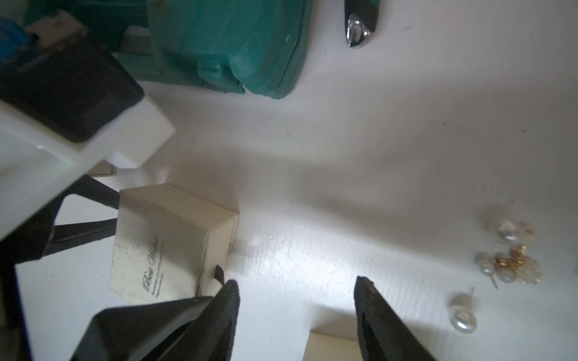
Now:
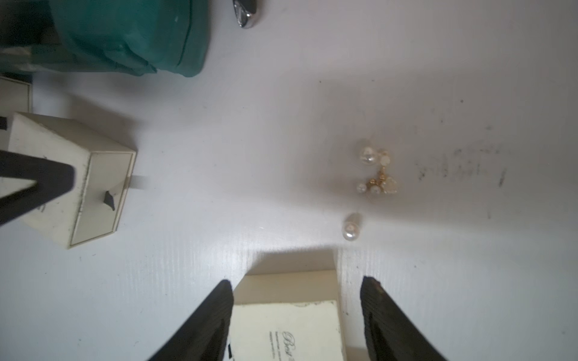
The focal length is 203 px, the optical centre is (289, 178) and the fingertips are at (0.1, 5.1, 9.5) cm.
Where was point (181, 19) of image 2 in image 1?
[291, 38]
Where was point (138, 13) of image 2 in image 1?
[251, 29]
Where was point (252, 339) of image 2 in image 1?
out of view
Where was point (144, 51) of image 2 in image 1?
[248, 77]
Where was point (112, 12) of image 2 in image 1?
[219, 27]
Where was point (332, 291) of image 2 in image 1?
out of view
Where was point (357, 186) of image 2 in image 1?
[482, 266]
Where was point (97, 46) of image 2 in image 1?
[189, 64]
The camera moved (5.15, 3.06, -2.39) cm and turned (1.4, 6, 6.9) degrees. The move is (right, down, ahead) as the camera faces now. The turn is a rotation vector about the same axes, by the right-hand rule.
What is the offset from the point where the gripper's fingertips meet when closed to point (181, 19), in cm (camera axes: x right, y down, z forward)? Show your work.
In image 1: (291, 38)
Lens distortion: small
Without the rotation = (291, 38) rotated by (-1.4, -6, -6.9) degrees = (253, 46)
Parallax in x = 253 − 181 = 72 px
Pixels from centre = 253 − 289 = -36 px
Depth = (focal length × move right − pixels from centre × move ahead) ÷ parallax = (203 × 5.15 − (-36) × (-2.39)) ÷ 72 = (1045.45 − 86.04) ÷ 72 = 959.41 ÷ 72 = 13.3 cm
Right of the camera ≈ -7.1 cm
Down from the camera ≈ -9.7 cm
Offset = (right, down, depth) − fingertips = (-7.1, -9.7, 13.3) − (0.1, 5.1, 9.5) = (-7.2, -14.8, 3.8) cm
Between the fingers? no
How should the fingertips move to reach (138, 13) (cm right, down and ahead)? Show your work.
In image 1: (251, 29)
Lens distortion: small
Without the rotation = (251, 29) rotated by (-1.4, -6, -6.9) degrees = (212, 39)
Parallax in x = 212 − 138 = 74 px
Pixels from centre = 212 − 289 = -77 px
Depth = (focal length × move right − pixels from centre × move ahead) ÷ parallax = (203 × 5.15 − (-77) × (-2.39)) ÷ 74 = (1045.45 − 184.03) ÷ 74 = 861.42 ÷ 74 = 11.6 cm
Right of the camera ≈ -8.7 cm
Down from the camera ≈ -8.8 cm
Offset = (right, down, depth) − fingertips = (-8.7, -8.8, 11.6) − (0.1, 5.1, 9.5) = (-8.8, -13.9, 2.1) cm
Between the fingers? no
